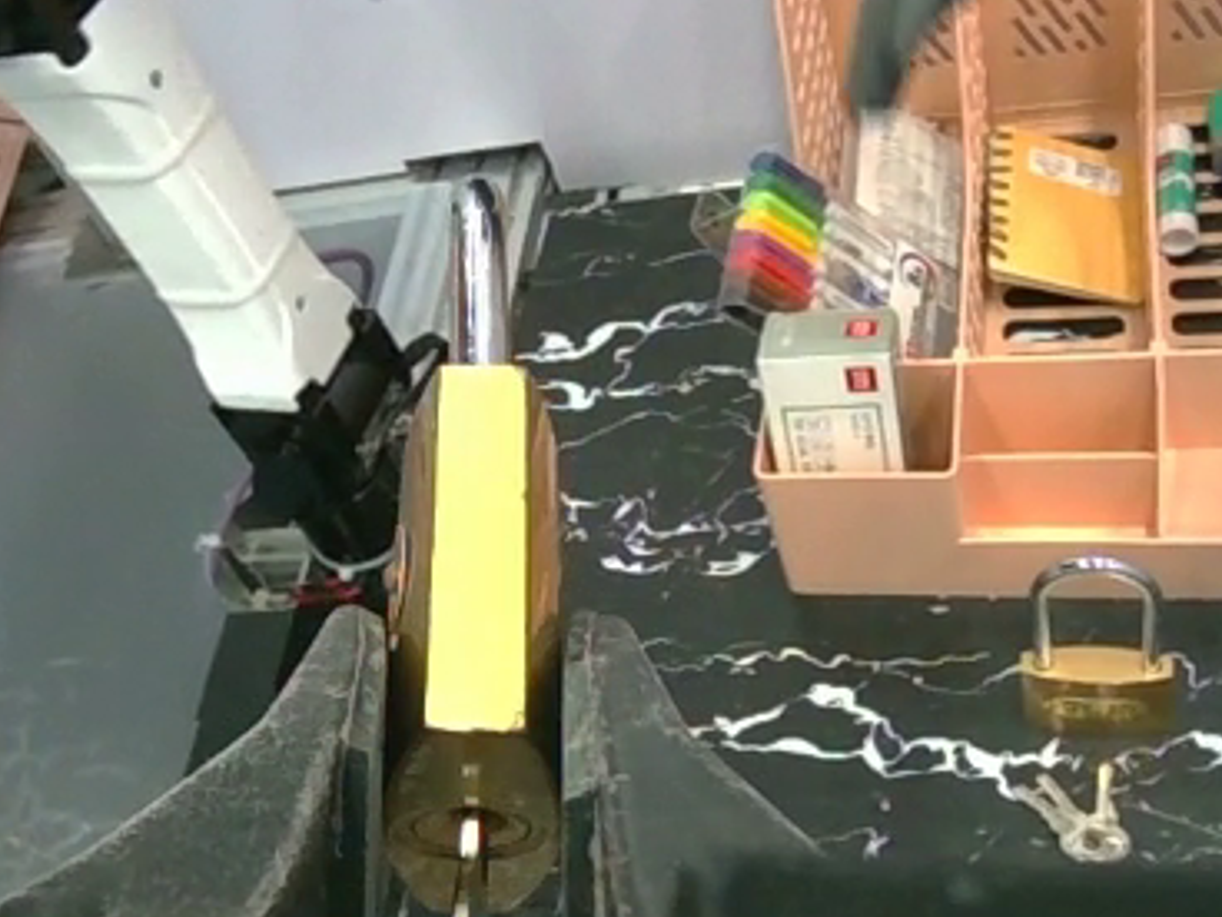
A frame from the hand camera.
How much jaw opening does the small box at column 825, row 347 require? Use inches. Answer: About 2.1 in.
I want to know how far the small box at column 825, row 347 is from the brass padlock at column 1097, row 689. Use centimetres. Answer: About 17.2 cm.
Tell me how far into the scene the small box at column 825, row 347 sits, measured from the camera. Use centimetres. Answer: About 59.0 cm.
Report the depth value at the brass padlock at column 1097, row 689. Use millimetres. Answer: About 561 mm.
